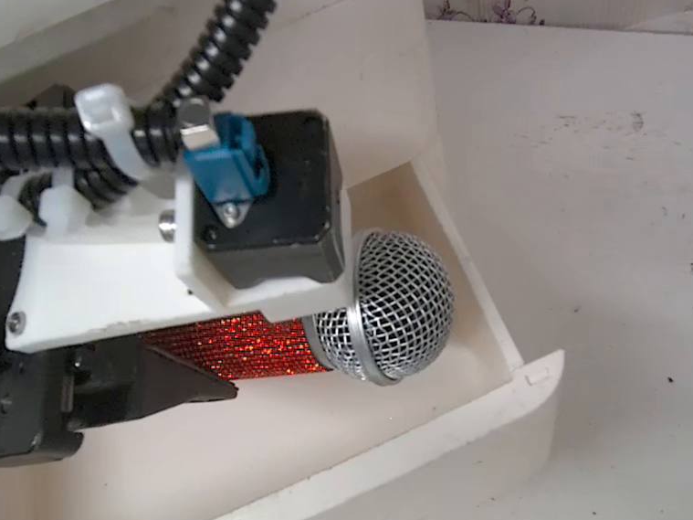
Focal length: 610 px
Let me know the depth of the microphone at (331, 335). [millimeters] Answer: ~251 mm.
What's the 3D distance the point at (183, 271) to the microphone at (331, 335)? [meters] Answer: ~0.120 m.
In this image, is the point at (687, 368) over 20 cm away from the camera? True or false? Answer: True.
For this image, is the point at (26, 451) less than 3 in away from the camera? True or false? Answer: False.
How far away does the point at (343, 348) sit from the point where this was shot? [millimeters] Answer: ~249 mm.
